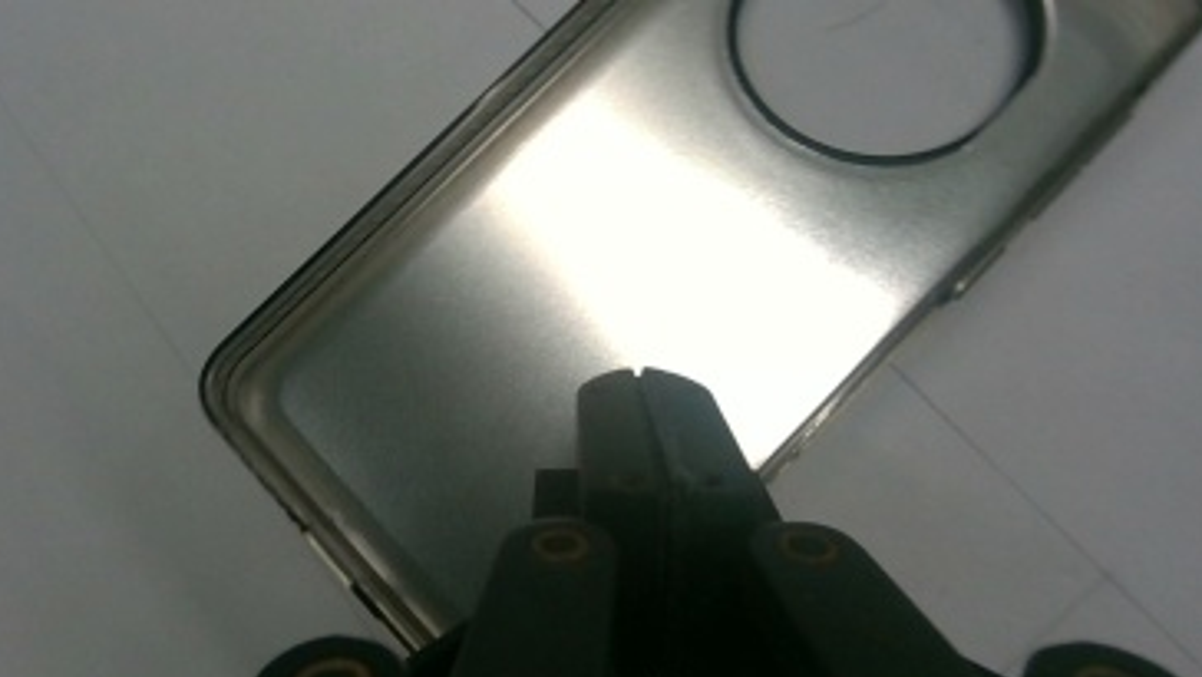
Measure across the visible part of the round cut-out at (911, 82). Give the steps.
True size: about 4.9 cm
Opposite edges: (738, 82), (1025, 82)
Apparent size = 1025 - 738 = 287 px
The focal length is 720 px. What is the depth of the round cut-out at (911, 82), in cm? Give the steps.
Depth = focal length * true size / apparent size = 720 * 4.9 / 287 = 12.3 cm
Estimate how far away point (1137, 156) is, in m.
0.119
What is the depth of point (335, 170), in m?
0.136
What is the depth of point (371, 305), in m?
0.129
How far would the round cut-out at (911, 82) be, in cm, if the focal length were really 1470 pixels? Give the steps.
Depth = focal length * true size / apparent size = 1470 * 4.9 / 287 = 25.1 cm
